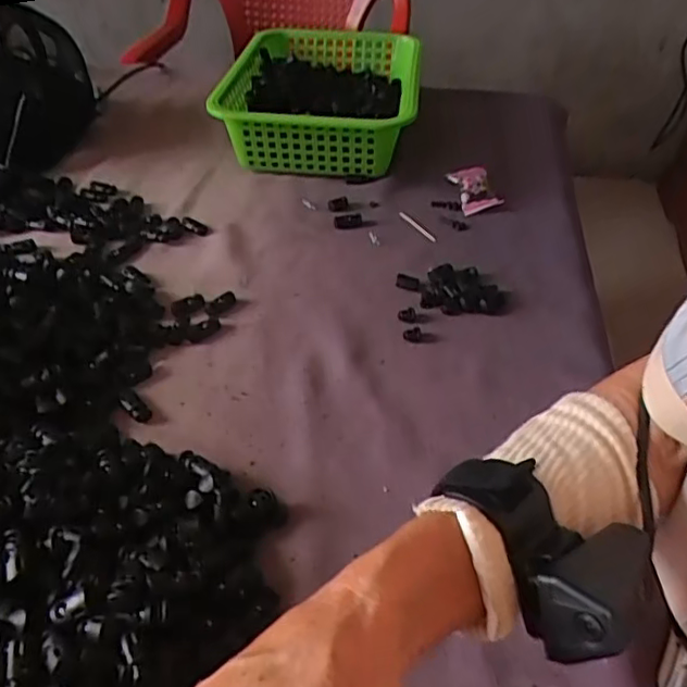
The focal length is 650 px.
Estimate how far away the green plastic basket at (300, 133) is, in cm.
79.9
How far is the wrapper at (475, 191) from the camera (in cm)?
68.9
